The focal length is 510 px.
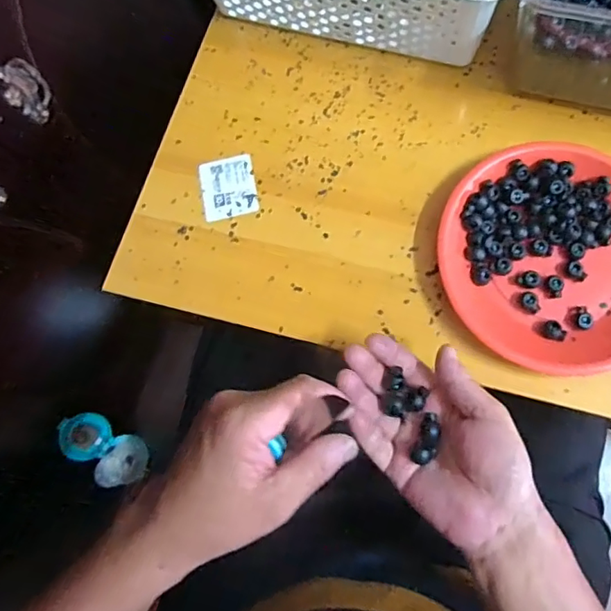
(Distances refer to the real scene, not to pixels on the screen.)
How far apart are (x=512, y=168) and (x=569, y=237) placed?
0.253ft

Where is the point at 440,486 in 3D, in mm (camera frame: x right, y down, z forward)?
(90, 117, 350)

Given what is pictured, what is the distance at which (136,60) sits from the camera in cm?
65.0

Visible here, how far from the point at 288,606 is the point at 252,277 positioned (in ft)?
0.794

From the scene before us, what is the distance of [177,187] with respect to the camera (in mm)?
490

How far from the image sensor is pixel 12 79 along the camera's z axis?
1.592 ft

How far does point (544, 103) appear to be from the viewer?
17.77 inches

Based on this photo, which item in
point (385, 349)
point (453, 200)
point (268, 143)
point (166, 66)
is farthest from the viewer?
point (166, 66)

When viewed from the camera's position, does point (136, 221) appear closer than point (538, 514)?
No

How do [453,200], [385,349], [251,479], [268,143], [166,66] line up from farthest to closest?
[166,66] > [268,143] > [453,200] > [385,349] > [251,479]

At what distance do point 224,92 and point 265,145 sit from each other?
7.5 cm

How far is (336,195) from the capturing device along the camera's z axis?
467 mm

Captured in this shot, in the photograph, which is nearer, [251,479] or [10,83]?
[251,479]

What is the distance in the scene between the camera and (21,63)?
0.483 meters

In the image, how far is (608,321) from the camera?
1.317ft

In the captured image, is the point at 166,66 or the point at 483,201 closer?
the point at 483,201

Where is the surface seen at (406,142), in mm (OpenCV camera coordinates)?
(95, -155, 464)

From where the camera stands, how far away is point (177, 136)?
50.1 cm

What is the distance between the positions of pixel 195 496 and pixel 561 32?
41.3cm

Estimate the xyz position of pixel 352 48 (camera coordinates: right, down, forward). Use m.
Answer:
(0.047, -0.263, 0.492)

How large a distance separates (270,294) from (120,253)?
0.142m

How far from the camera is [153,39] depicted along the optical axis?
2.138 ft

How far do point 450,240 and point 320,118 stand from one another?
177mm
